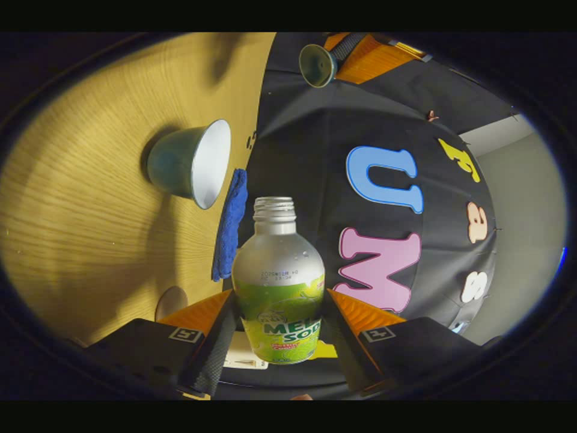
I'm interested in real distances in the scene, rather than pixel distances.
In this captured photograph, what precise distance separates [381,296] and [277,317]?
55.7cm

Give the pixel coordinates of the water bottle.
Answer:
[279,282]

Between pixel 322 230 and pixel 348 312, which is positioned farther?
pixel 322 230

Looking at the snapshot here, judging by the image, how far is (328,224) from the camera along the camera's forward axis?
1.830 ft

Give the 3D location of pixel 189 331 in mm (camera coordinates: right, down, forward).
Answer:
(-49, 64, 61)

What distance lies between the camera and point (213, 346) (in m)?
0.059

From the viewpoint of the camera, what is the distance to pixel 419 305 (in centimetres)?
48.0

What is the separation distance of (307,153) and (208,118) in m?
0.478

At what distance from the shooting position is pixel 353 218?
0.558 m

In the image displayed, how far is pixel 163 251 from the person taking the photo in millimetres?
151

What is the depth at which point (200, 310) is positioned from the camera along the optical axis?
0.301 ft

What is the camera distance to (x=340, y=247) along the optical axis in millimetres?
536

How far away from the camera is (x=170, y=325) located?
0.201 ft

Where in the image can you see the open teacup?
(190, 161)

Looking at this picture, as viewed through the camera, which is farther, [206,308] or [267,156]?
[267,156]

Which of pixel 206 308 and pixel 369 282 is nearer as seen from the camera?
pixel 206 308

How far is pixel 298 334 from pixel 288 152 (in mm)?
634

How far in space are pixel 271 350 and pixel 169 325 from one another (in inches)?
3.31

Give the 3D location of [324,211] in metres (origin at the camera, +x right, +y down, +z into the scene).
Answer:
(0.112, -0.019, 0.568)
